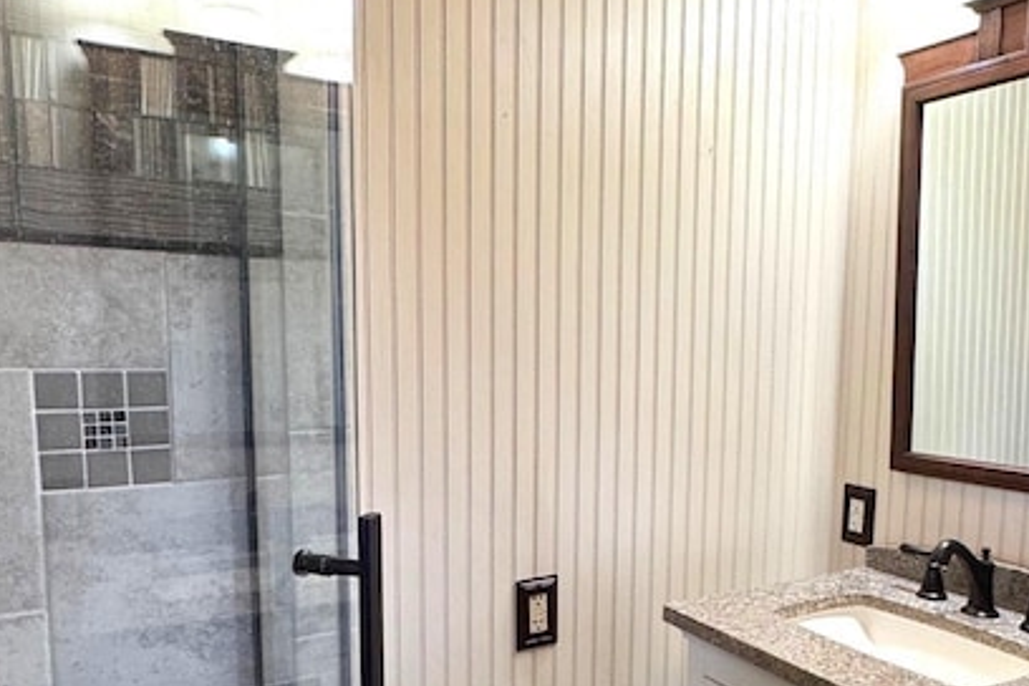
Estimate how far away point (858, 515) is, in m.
2.031
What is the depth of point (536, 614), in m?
1.659
